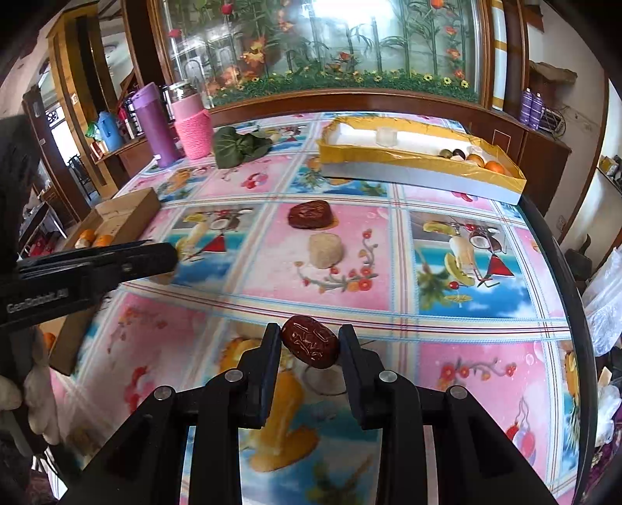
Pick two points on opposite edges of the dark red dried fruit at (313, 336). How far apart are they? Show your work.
Real span: about 2.1 cm
Edges: (299, 359), (322, 324)
Span in the image = sqrt((322 - 299)^2 + (359 - 324)^2) = 42 px
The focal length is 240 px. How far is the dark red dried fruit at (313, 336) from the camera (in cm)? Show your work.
Distance from the camera = focal length * real span / span in the image = 240 * 2.1 / 42 = 12.0 cm
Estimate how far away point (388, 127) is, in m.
0.348
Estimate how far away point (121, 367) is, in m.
0.156
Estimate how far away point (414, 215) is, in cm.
23.4
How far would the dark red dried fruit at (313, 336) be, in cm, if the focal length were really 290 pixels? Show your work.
Distance from the camera = focal length * real span / span in the image = 290 * 2.1 / 42 = 14.5 cm
